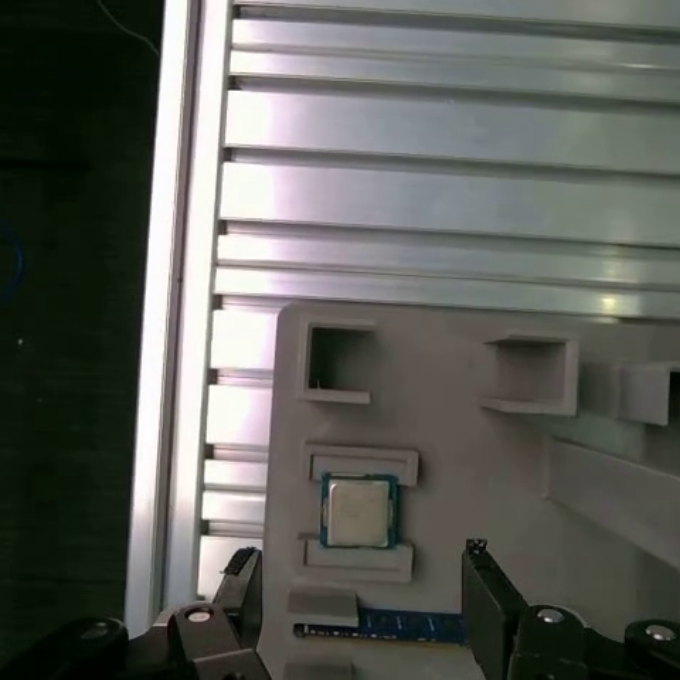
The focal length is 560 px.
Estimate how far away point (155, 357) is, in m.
0.295
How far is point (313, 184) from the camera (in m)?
0.299
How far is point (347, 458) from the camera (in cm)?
27.9
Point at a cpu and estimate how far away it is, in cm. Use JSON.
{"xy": [359, 510], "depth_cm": 27.3}
